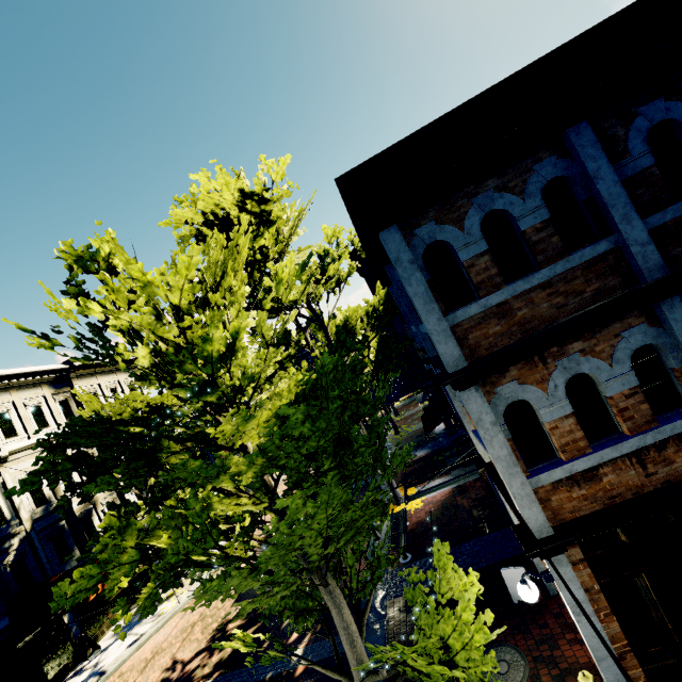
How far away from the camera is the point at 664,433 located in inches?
194

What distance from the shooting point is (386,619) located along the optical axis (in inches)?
379

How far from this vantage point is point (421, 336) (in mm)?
8297

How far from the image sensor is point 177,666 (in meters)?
12.2

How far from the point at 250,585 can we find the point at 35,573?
18.7 metres

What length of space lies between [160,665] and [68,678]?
5843 mm

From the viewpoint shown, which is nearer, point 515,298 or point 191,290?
point 191,290

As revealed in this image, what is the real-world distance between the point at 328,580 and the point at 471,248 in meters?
5.67

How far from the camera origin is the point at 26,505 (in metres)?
16.5

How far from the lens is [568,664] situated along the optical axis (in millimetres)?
6570

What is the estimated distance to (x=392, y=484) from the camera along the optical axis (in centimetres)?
1553

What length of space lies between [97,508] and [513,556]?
69.5 ft

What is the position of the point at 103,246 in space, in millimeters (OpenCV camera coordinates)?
(-3352, -1333, 4820)

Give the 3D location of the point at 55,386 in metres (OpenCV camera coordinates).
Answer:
(-17.01, 2.70, 20.34)

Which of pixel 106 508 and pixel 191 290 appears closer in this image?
pixel 191 290

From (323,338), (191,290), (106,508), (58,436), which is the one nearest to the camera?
(191,290)

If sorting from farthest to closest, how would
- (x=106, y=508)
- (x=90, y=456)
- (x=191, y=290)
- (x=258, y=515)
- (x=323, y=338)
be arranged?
1. (x=106, y=508)
2. (x=323, y=338)
3. (x=258, y=515)
4. (x=90, y=456)
5. (x=191, y=290)

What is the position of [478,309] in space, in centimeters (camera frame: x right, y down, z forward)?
(214, -49, 528)

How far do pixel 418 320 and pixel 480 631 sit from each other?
5785 millimetres

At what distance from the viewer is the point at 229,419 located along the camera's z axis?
385 centimetres

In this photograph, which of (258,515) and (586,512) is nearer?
(586,512)

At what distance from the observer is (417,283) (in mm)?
5340

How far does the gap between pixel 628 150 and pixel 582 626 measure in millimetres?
7076
